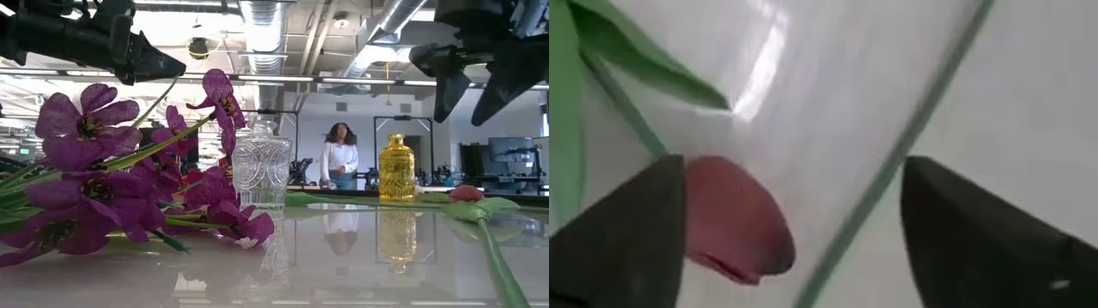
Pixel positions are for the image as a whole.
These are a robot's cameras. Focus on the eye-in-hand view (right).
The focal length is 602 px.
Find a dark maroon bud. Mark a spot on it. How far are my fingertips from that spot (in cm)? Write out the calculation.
Where the fingertips would meet: at (799, 185), depth ≈ 10.9 cm
Dark maroon bud: at (737, 221), depth ≈ 18.2 cm
Forward = object depth − fingertip depth = 18.2 − 10.9 = 7.3 cm
Right of the fingertips ≈ -1.2 cm
Down from the fingertips ≈ 2.3 cm
Distance = √(forward² + right² + down²) = √(7.3² + (-1.2)² + 2.3²) = 7.7 cm
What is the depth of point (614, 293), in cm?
6.4
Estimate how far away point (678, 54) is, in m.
0.206
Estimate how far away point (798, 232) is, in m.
0.217
